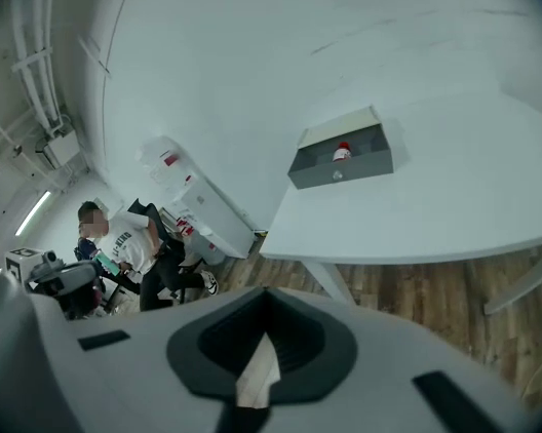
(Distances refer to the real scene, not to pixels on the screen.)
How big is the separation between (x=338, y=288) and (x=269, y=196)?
0.741 metres

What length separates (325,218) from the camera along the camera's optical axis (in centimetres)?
27.9

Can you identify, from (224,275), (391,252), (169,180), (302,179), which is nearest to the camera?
(391,252)

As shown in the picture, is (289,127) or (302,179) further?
(289,127)

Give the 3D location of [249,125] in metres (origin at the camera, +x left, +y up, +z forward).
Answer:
(0.103, 0.451, 0.695)

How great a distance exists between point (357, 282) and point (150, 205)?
6.090 feet

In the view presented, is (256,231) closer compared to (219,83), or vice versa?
(219,83)

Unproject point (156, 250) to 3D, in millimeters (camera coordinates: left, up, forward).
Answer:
(847, -261, 979)

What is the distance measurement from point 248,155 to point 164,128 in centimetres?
68.8

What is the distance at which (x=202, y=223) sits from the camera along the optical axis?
1.133 m

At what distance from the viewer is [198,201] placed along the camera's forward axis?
108.8 centimetres

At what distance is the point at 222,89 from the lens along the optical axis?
58.4 centimetres

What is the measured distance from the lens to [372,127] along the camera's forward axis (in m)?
0.297

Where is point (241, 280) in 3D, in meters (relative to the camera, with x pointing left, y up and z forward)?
(0.254, -0.564, 1.291)

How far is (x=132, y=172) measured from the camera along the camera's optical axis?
1.574 meters

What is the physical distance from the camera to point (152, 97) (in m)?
0.695

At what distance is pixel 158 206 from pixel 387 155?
2624mm

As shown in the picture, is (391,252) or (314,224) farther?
(314,224)

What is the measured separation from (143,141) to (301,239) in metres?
1.575

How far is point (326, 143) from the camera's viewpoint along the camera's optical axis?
0.378 m

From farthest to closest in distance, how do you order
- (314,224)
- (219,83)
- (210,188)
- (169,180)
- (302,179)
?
(210,188) > (169,180) > (219,83) > (302,179) > (314,224)

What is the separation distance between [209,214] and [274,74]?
1004 mm

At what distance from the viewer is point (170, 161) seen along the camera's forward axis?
0.944 m
